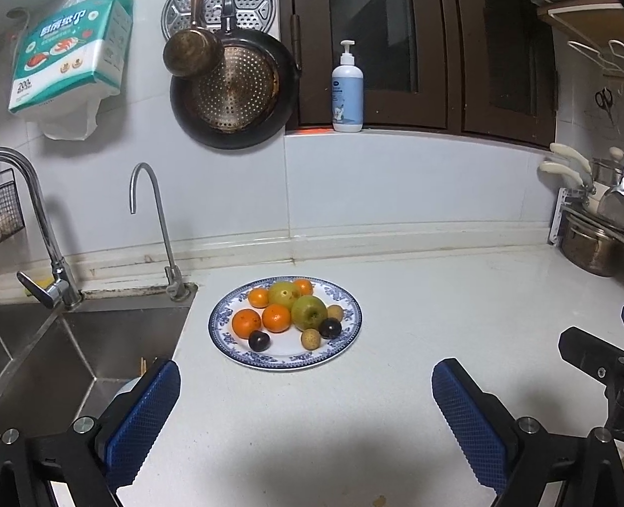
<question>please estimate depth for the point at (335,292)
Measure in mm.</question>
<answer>~488 mm.</answer>
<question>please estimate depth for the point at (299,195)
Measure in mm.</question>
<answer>~586 mm.</answer>
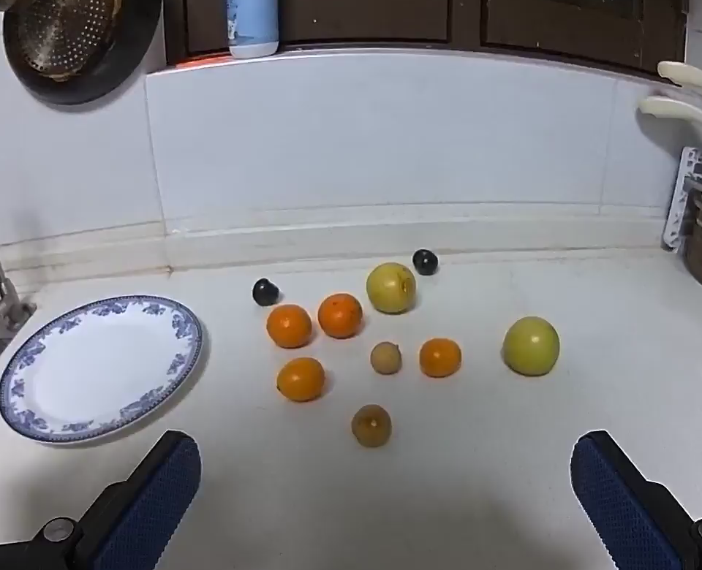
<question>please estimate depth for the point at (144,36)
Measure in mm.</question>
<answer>~406 mm.</answer>
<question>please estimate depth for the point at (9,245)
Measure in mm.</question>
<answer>~523 mm.</answer>
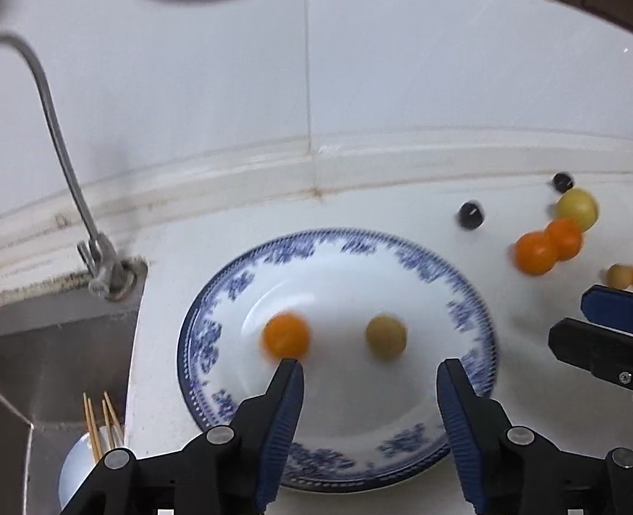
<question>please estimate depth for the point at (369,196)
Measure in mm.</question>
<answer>~392 mm.</answer>
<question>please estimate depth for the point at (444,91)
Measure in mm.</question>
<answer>~358 mm.</answer>
